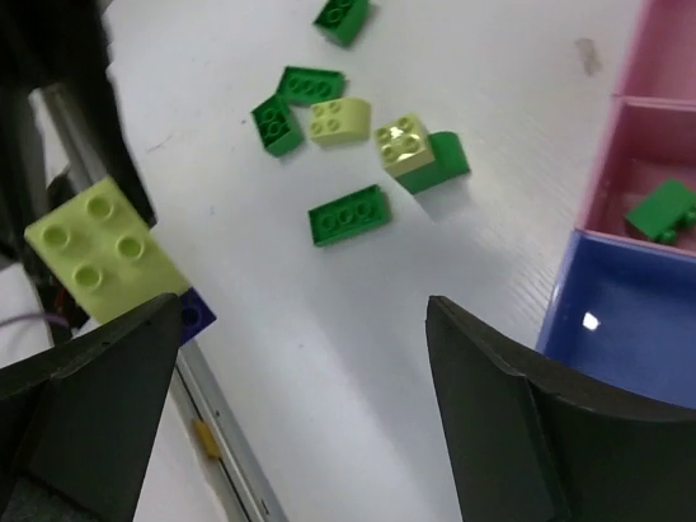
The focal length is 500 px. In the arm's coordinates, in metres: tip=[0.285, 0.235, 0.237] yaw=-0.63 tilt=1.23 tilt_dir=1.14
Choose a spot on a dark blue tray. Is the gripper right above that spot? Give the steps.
Dark blue tray: pixel (647, 328)
Going straight down, the gripper lands at: (475, 356)
Gap right in the image ≈ 0.101 m
Gap up in the image ≈ 0.011 m
Image right, in the arm's axes = (cos(yaw), sin(yaw)) = (cos(-0.63), sin(-0.63)) = (0.808, -0.589)
Image up, in the arm's axes = (-sin(yaw), cos(yaw)) = (0.589, 0.808)
Move = gap right * image right + gap up * image up = 0.101 * (0.808, -0.589) + 0.011 * (0.589, 0.808) = (0.088, -0.051) m
New position = tip + move = (0.285, 0.235) + (0.088, -0.051) = (0.373, 0.184) m
Length of the move = sqrt(0.088^2 + (-0.051)^2) = 0.102 m
Lined up (within 0.02 m)? 0.102 >= 0.02, so no
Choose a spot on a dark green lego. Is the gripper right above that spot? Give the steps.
Dark green lego: pixel (663, 211)
Going straight down, the gripper lands at: (475, 356)
Gap right in the image ≈ 0.116 m
Gap up in the image ≈ 0.070 m
Image right, in the arm's axes = (cos(yaw), sin(yaw)) = (cos(-0.63), sin(-0.63)) = (0.808, -0.589)
Image up, in the arm's axes = (-sin(yaw), cos(yaw)) = (0.589, 0.808)
Move = gap right * image right + gap up * image up = 0.116 * (0.808, -0.589) + 0.070 * (0.589, 0.808) = (0.135, -0.012) m
New position = tip + move = (0.285, 0.235) + (0.135, -0.012) = (0.420, 0.223) m
Length of the move = sqrt(0.135^2 + (-0.012)^2) = 0.136 m
Lined up (within 0.02 m)? 0.136 >= 0.02, so no
